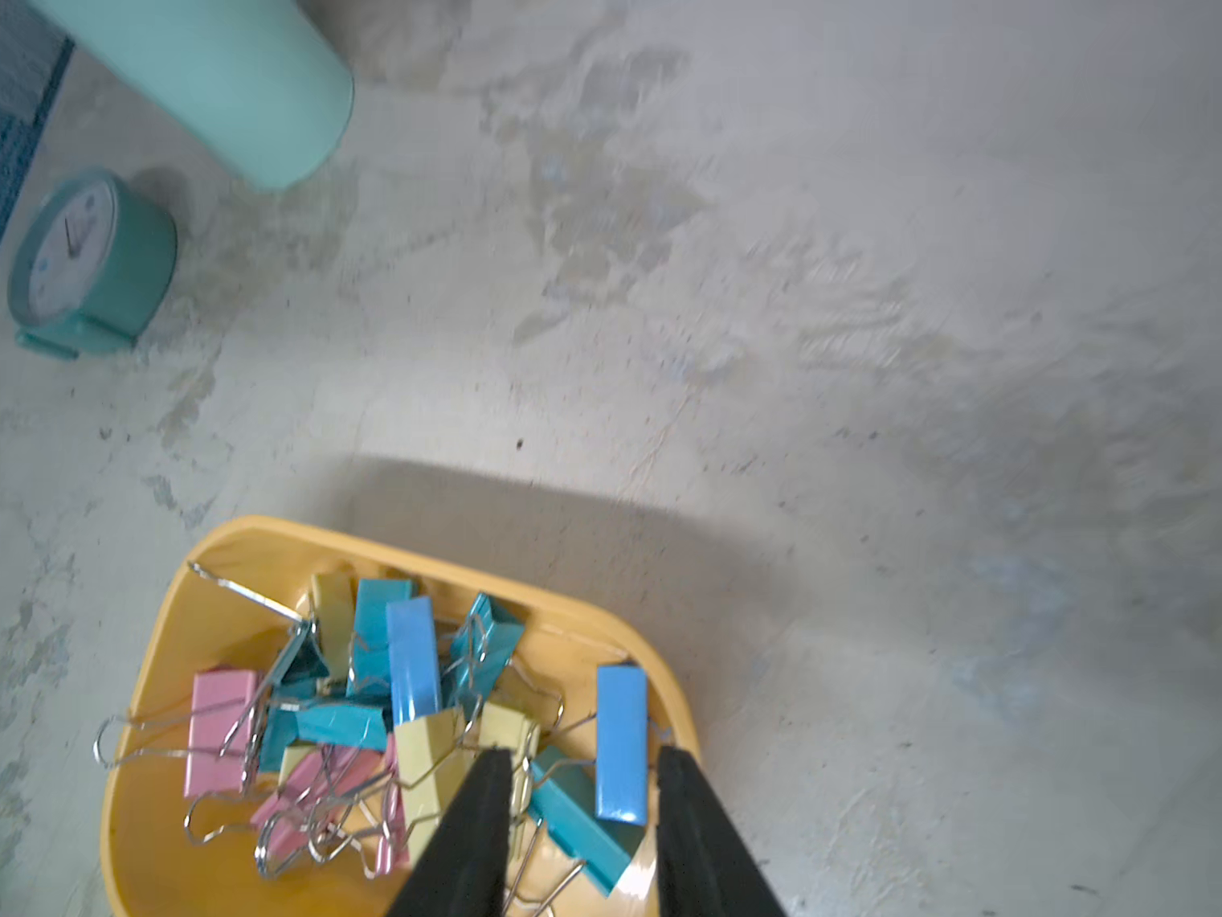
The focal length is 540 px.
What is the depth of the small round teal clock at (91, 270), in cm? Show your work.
Physical size: about 13.1 cm
Edge pixels: (42, 352), (137, 195)
Apparent size = sqrt((137 - 42)^2 + (352 - 195)^2) = 184 px
Depth = focal length * physical size / apparent size = 540 * 13.1 / 184 = 38.4 cm
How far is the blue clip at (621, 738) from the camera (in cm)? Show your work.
Physical size: about 5.3 cm
Edge pixels: (621, 665), (621, 821)
Apparent size = 821 - 665 = 156 px
Depth = focal length * physical size / apparent size = 540 * 5.3 / 156 = 18.3 cm
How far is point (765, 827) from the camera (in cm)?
20.7
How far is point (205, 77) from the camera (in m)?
0.310
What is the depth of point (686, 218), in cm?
27.3
